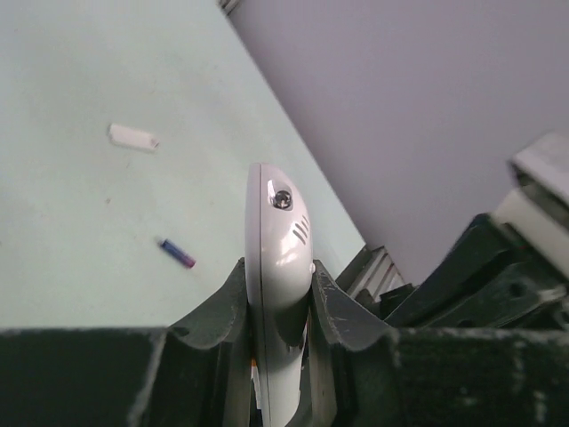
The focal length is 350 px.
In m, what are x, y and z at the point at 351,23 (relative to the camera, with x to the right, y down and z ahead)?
(0.144, -0.432, 0.773)

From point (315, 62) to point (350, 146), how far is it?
8.59 inches

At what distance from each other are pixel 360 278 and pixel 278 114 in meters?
0.410

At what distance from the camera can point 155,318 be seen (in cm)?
33.9

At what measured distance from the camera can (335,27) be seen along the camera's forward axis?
79.1 cm

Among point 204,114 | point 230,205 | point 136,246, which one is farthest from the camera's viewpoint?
point 204,114

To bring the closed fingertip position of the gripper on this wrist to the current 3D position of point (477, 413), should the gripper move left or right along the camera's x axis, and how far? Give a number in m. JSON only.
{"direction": "right", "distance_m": 0.018}

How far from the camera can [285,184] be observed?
0.112m

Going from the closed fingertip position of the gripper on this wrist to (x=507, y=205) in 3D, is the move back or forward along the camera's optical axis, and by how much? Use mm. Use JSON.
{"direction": "forward", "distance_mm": 57}

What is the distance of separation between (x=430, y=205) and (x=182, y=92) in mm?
574

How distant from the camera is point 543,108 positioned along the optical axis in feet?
2.135

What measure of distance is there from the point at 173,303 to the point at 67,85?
276 mm

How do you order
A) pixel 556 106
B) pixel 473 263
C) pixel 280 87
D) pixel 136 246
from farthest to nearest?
1. pixel 280 87
2. pixel 556 106
3. pixel 136 246
4. pixel 473 263

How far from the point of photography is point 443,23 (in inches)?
27.32

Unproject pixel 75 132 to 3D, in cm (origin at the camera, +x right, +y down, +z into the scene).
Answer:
(-23.0, -9.1, 37.2)

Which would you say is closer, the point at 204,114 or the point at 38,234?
the point at 38,234

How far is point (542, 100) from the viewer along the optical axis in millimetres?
649

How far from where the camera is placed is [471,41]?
26.72 inches

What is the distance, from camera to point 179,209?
434 millimetres

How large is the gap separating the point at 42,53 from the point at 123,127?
11.0 cm

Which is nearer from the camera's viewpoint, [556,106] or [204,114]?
[204,114]

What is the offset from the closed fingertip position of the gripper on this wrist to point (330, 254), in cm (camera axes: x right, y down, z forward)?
(8.4, 5.7, 52.2)

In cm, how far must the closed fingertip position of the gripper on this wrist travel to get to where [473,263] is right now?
12.4

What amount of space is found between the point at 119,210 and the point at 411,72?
654mm

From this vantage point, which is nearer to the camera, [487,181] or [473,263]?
[473,263]

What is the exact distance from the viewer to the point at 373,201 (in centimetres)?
84.6

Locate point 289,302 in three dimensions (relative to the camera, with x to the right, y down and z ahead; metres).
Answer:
(0.001, 0.027, 0.108)
